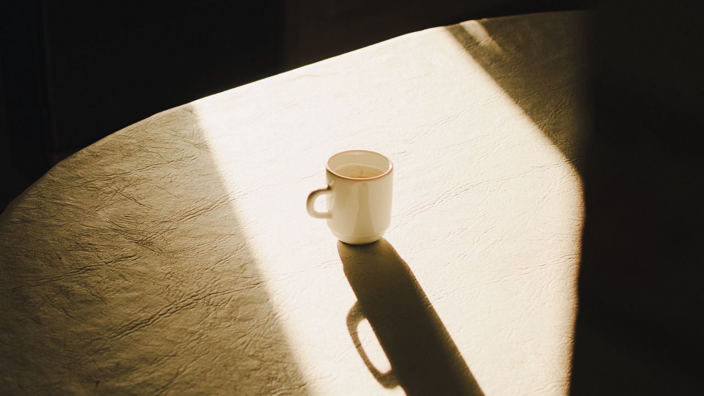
1. I need the actual distance from the mug rim at (359, 178) to the spot at pixel (496, 243), not the on-screen one. Give it in mm.
184 mm
2. distance from the white ceramic mug at (356, 196) to the mug base at (357, 238) in mm?
56 mm
3. i need the depth for the mug base at (357, 238)
Give it in mm.
944 mm
4. The spot at pixel (593, 220) — depth in mm?
993 mm
5. I'm trying to tell which is farther from the camera, the mug rim at (359, 178) or the spot at pixel (570, 152).
the spot at pixel (570, 152)
6. Depth reading at the white ceramic mug at (356, 196) in mm?
919 mm
7. Work out how far the spot at pixel (557, 213) is from the camera's viewpoint. Give it in mm.
1009 mm
8. Please determine how far apart the spot at pixel (570, 152) and the spot at pixel (557, 213) are. Give it in mm.
159 mm
